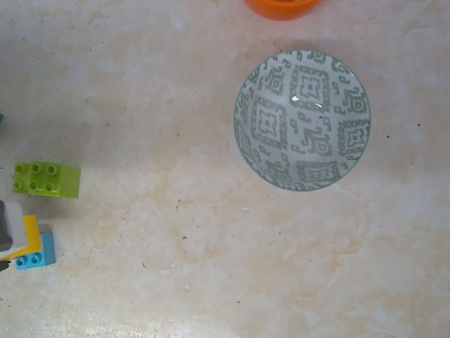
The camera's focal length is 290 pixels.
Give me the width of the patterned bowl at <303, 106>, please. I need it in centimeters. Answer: 11.4 centimeters
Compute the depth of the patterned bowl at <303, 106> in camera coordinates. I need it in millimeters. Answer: Maybe 283 millimeters.
